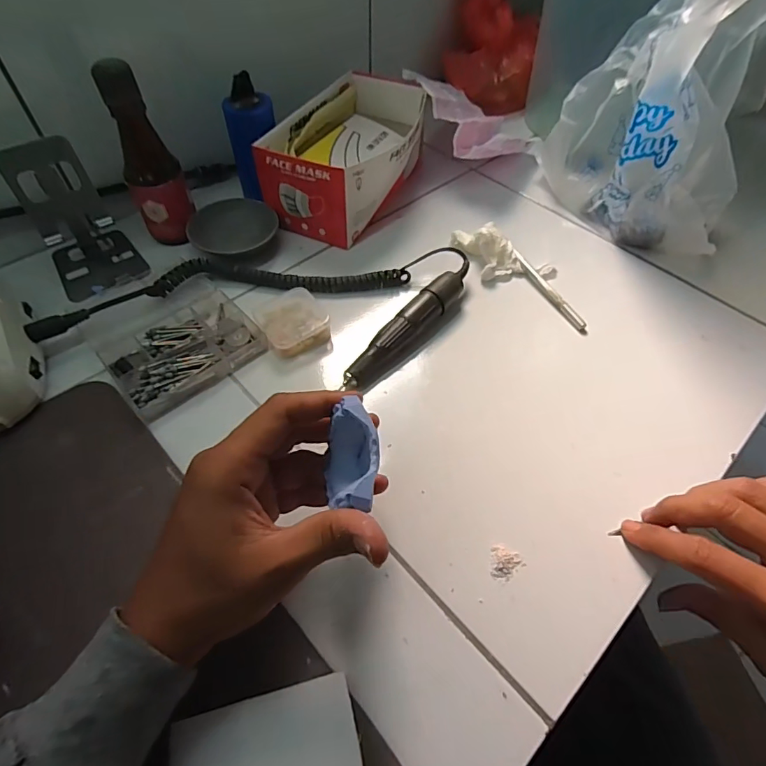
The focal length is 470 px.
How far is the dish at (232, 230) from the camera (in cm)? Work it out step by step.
Edge pixels: (186, 228), (279, 228)
Actual size: about 9.6 cm
Size in pixels = 279 - 186 = 93 px
Depth = focal length * actual size / size in pixels = 470 * 9.6 / 93 = 48.5 cm
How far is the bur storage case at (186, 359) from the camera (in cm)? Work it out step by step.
Edge pixels: (110, 381), (236, 304)
Actual size: about 12.9 cm
Size in pixels = sqrt((236 - 110)^2 + (381 - 304)^2) = 148 px
Depth = focal length * actual size / size in pixels = 470 * 12.9 / 148 = 41.0 cm
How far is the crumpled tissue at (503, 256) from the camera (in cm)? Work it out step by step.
Edge pixels: (452, 234), (555, 275)
Actual size: about 11.2 cm
Size in pixels = sqrt((555 - 452)^2 + (275 - 234)^2) = 111 px
Depth = focal length * actual size / size in pixels = 470 * 11.2 / 111 = 47.4 cm
